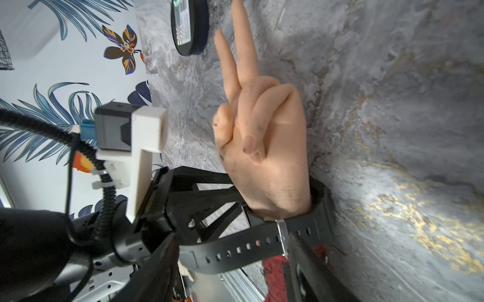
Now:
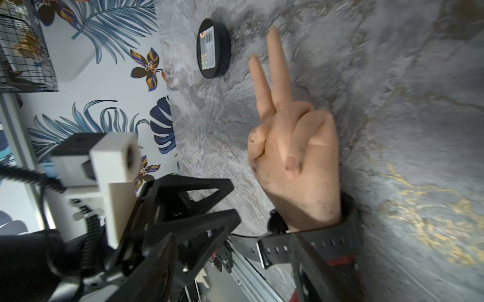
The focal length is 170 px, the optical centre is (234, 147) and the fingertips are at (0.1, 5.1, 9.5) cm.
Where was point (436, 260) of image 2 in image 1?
[436, 265]
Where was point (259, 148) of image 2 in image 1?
[225, 134]
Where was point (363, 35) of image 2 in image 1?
out of view
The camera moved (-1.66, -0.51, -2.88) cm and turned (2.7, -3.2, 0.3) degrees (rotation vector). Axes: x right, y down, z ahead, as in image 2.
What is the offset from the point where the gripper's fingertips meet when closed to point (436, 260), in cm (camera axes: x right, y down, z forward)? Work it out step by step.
Match in image 1: (436, 265)
Lens distortion: small
With the camera's turn undone = (436, 265) rotated by (-2.7, 3.2, -0.3) degrees = (470, 286)
Shift in x = 470 - 436 = 34 px
Pixels from centre = 470 - 234 = 236 px
Depth = (focal length * move right - pixels from centre * move ahead) / shift = (170 * (-1.66) - 236 * (-2.88)) / 34 = (-282.2 - (-679.68)) / 34 = 397.48 / 34 = 11.7 cm
Right of the camera: about 13.9 cm
Down from the camera: about 7.3 cm
From the fingertips = (right, down, depth) - fingertips = (13.9, 7.3, 11.7) - (0.1, 5.1, 9.5) = (13.8, 2.2, 2.2) cm
Between the fingers? no
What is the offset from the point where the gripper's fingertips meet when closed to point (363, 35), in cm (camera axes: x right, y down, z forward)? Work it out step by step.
Match in image 1: out of view, so can't triangulate
Estimated depth: about 12.9 cm
Right of the camera: about 9.9 cm
Down from the camera: about -8.0 cm
From the fingertips = (right, down, depth) - fingertips = (9.9, -8.0, 12.9) - (0.1, 5.1, 9.5) = (9.8, -13.1, 3.4) cm
Between the fingers? no
